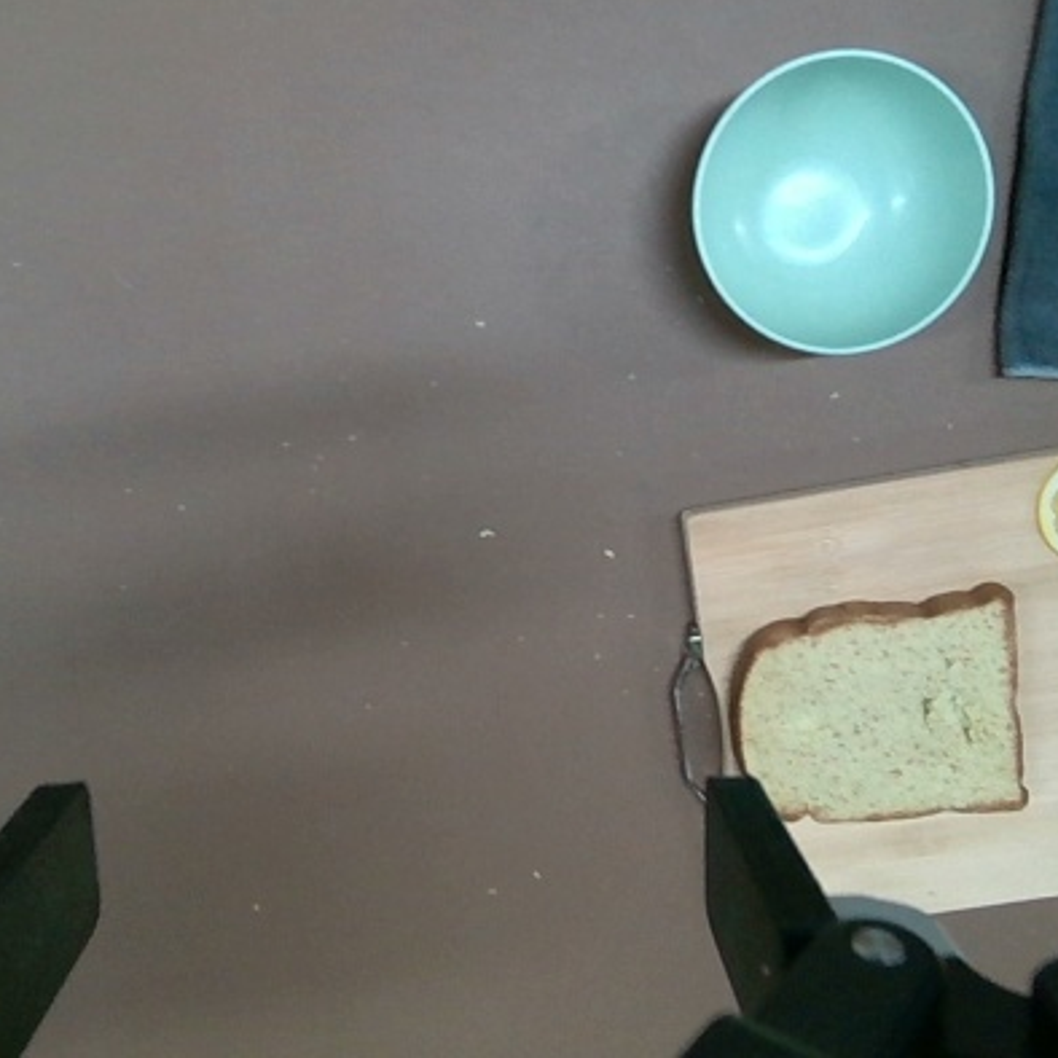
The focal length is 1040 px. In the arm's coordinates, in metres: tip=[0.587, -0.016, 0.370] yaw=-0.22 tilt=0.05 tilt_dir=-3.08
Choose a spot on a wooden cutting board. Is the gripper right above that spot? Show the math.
Wooden cutting board: pixel (890, 541)
Spot straight below the gripper: (475, 440)
Gap right in the image ≈ 0.208 m
Gap up in the image ≈ -0.052 m
Image right, in the arm's axes = (cos(yaw), sin(yaw)) = (cos(-0.22), sin(-0.22)) = (0.976, -0.218)
Image up, in the arm's axes = (-sin(yaw), cos(yaw)) = (0.218, 0.976)
Move = gap right × image right + gap up × image up = 0.208 × (0.976, -0.218) + (-0.052) × (0.218, 0.976) = (0.192, -0.096) m
Target = tip + move = (0.587, -0.016) + (0.192, -0.096) = (0.779, -0.112) m
Length of the move = √(0.192² + (-0.096)²) = 0.215 m
Lined up (within 0.02 m)? 0.215 ≥ 0.02, so no
